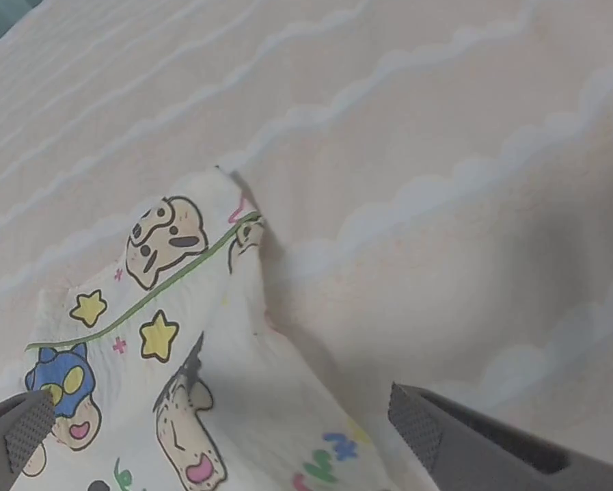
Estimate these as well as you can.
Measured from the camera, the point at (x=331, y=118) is 18.7 cm away.
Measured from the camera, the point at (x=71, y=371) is 14.6 cm away.
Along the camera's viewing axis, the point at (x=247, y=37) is 24.5 cm out.
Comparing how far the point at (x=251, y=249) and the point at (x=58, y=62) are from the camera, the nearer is the point at (x=251, y=249).
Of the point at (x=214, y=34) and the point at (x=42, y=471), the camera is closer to the point at (x=42, y=471).
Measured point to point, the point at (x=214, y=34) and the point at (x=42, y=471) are 33.5 cm apart.
